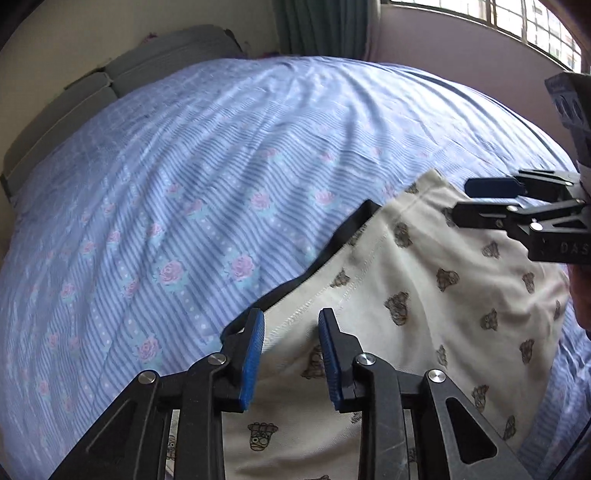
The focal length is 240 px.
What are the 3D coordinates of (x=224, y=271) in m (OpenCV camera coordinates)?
(-0.055, 0.024, 0.177)

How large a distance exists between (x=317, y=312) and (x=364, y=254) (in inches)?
2.25

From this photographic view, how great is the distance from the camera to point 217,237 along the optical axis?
0.647ft

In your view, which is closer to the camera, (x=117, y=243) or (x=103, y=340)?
(x=103, y=340)

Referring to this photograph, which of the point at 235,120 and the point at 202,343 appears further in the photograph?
the point at 235,120

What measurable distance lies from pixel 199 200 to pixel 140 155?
0.269 metres

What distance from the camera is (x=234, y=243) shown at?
192 mm

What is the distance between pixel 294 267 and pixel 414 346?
0.346 feet

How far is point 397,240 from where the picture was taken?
0.574 ft

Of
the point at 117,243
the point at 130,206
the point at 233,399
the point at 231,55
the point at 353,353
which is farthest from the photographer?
the point at 231,55

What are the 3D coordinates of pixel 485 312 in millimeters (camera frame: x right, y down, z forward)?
(153, 55, 138)

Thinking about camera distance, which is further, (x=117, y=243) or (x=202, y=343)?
(x=117, y=243)

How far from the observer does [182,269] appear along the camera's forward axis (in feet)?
0.588

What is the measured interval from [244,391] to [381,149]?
0.287 metres

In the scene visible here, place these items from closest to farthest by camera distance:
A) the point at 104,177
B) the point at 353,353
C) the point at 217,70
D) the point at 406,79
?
1. the point at 353,353
2. the point at 104,177
3. the point at 406,79
4. the point at 217,70

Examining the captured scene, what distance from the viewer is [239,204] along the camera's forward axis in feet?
0.716

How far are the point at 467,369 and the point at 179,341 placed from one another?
0.210m

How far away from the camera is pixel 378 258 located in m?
0.164

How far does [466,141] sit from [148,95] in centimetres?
119.5

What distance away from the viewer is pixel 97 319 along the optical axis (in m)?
0.163

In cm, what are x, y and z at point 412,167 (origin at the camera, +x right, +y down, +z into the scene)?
(13.7, -8.6, 24.5)

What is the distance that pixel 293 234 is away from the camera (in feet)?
0.657

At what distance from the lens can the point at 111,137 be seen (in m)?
0.577
